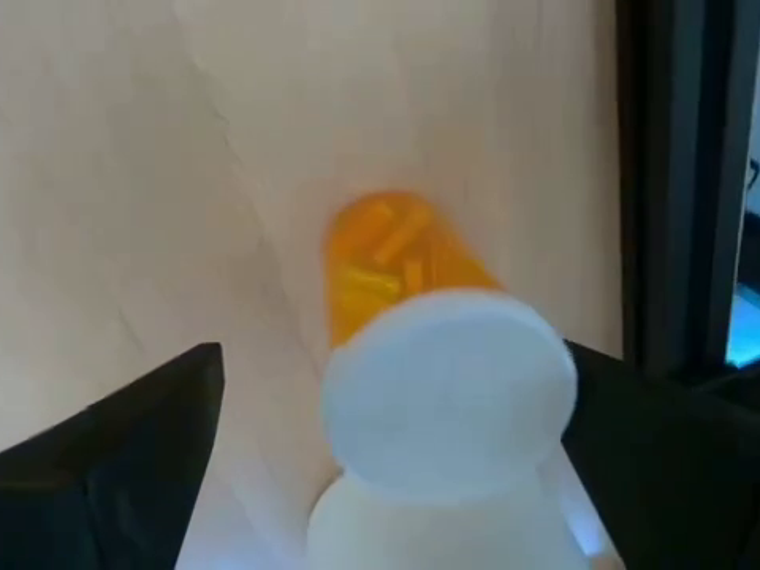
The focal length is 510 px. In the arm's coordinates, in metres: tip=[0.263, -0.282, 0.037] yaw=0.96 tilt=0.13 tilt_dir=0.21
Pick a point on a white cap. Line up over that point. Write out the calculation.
White cap: pixel (447, 380)
Where the gripper would land: (381, 368)
Gap right in the image ≈ 0.008 m
Gap up in the image ≈ 0.012 m, ignoring height (the point only appears below the landing spot because of the viewpoint)
Image right, in the arm's axes = (cos(yaw), sin(yaw)) = (cos(0.96), sin(0.96)) = (0.574, 0.819)
Image up, in the arm's axes = (-sin(yaw), cos(yaw)) = (-0.819, 0.574)
Move = gap right × image right + gap up × image up = 0.008 × (0.574, 0.819) + 0.012 × (-0.819, 0.574) = (-0.005, 0.013) m
Goal = tip + move = (0.263, -0.282) + (-0.005, 0.013) = (0.258, -0.269) m
Length of the move = √((-0.005)² + 0.013²) = 0.014 m
Lined up to begin with (within 0.02 m)? 0.014 < 0.02, so yes
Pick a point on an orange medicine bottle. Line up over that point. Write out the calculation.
Orange medicine bottle: pixel (388, 262)
Where the gripper would land: (381, 368)
Gap right in the image ≈ 0.004 m
Gap up in the image ≈ 0.016 m
Image right, in the arm's axes = (cos(yaw), sin(yaw)) = (cos(0.96), sin(0.96)) = (0.574, 0.819)
Image up, in the arm's axes = (-sin(yaw), cos(yaw)) = (-0.819, 0.574)
Move = gap right × image right + gap up × image up = 0.004 × (0.574, 0.819) + 0.016 × (-0.819, 0.574) = (-0.011, 0.012) m
Goal = tip + move = (0.263, -0.282) + (-0.011, 0.012) = (0.252, -0.270) m
Length of the move = √((-0.011)² + 0.012²) = 0.016 m
Lined up to begin with (within 0.02 m)? 0.016 < 0.02, so yes
